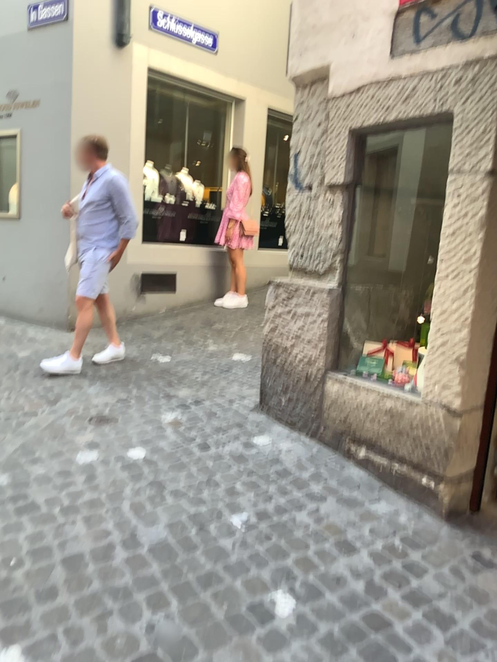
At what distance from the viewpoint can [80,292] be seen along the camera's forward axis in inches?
161

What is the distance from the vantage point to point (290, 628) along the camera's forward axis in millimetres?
1750

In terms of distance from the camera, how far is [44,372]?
4.04 metres

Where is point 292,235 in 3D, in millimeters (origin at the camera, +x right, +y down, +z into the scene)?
(250, -546, 3201)

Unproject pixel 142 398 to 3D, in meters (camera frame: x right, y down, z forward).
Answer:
(-0.70, 0.45, 3.61)

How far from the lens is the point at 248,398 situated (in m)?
3.67

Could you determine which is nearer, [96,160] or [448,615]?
[448,615]

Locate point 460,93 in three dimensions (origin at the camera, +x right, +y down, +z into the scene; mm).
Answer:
(872, -975, 2273)

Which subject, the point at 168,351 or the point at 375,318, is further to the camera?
the point at 168,351

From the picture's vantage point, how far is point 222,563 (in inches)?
80.0

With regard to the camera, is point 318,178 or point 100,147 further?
point 100,147

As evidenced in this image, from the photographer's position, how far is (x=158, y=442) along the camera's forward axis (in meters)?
2.96

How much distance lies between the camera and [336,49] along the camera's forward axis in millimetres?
2789

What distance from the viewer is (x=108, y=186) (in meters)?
3.98

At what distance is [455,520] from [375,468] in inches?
17.1

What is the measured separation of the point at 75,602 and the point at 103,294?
9.03 ft

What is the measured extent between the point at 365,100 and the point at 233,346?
2629mm

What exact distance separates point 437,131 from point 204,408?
205 centimetres

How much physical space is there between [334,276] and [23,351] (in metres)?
2.81

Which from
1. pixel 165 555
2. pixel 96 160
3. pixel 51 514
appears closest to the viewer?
pixel 165 555

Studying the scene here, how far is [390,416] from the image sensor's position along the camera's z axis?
2.63m

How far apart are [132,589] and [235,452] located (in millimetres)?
1107

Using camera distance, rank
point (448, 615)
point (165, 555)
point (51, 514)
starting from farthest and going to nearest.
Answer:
point (51, 514)
point (165, 555)
point (448, 615)
